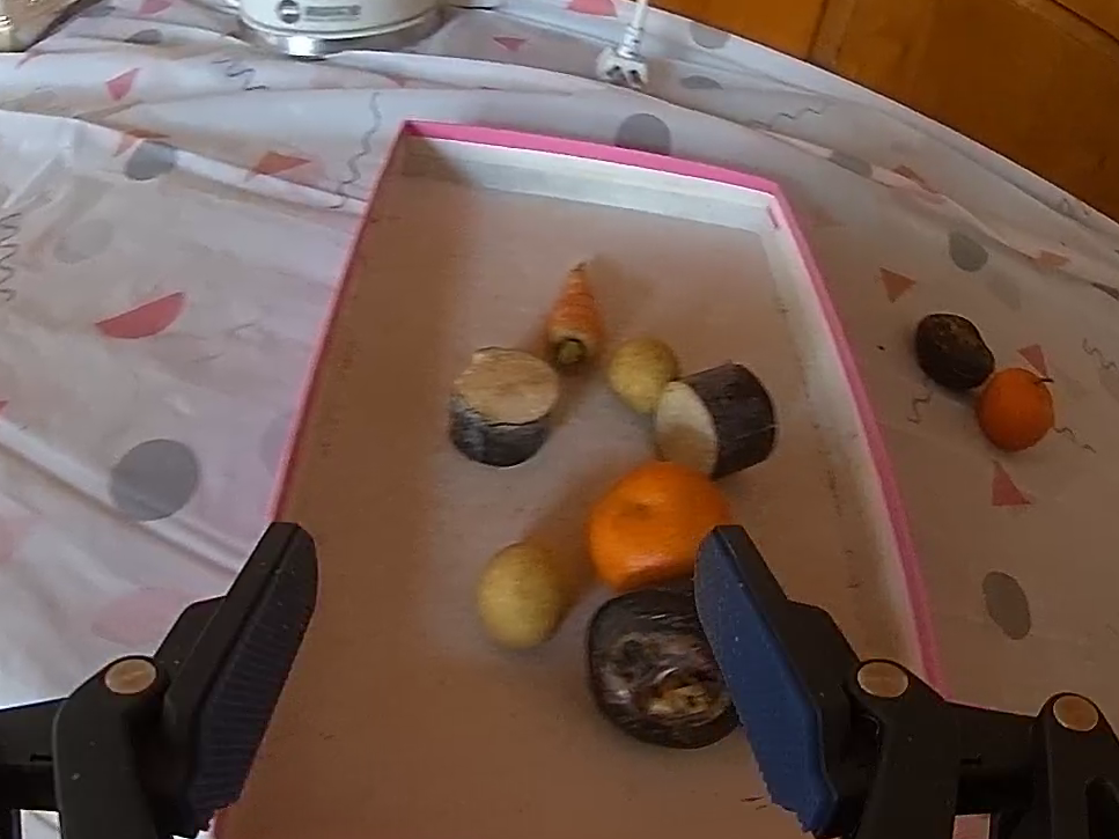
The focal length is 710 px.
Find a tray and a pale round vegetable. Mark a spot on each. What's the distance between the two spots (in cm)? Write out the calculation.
Tray: pixel (428, 758), depth ≈ 16.0 cm
Pale round vegetable: pixel (524, 597), depth ≈ 17.5 cm
Difference across the image ≈ 4.8 cm
Depth difference = 17.5 - 16.0 = 1.5 cm
Distance = √(difference across the image² + depth difference²) = √(4.8² + 1.5²) = 5.0 cm
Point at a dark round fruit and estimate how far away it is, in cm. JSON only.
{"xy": [654, 675], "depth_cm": 15.5}
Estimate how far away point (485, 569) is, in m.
0.201
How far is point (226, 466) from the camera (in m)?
0.214
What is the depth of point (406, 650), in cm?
18.0
